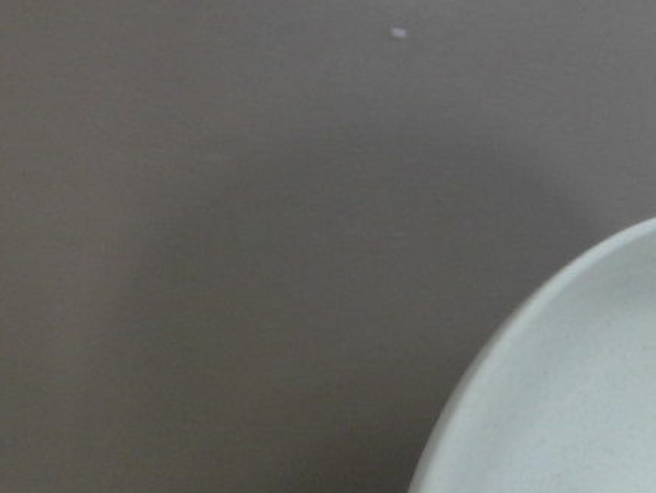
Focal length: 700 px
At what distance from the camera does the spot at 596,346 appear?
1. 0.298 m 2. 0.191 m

2

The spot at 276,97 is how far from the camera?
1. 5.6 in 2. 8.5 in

2

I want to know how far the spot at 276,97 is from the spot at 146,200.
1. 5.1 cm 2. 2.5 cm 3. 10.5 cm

1

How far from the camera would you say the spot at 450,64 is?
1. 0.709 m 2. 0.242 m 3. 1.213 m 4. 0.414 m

2

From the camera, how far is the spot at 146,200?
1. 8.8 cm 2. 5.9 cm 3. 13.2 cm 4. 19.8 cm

4

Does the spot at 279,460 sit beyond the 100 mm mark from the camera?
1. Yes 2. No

1

